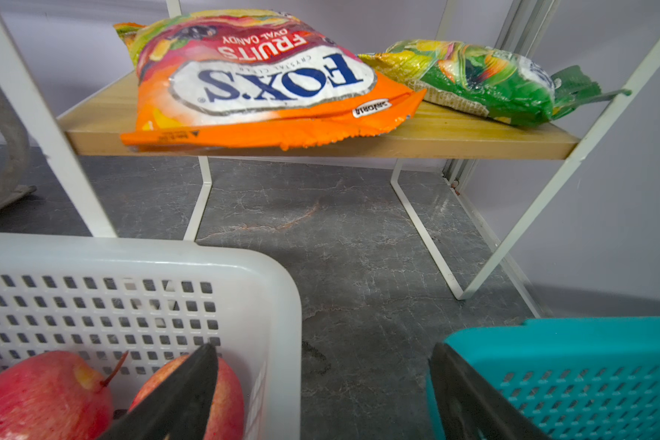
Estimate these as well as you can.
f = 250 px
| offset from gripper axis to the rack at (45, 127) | Left: 11.5 centimetres / up: 7.1 centimetres. |
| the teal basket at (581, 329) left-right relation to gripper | Right. |
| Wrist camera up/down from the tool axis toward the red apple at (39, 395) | Down. |
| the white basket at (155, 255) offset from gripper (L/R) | Left: 9.0 centimetres. |
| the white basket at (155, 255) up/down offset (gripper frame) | Up: 0.7 centimetres. |
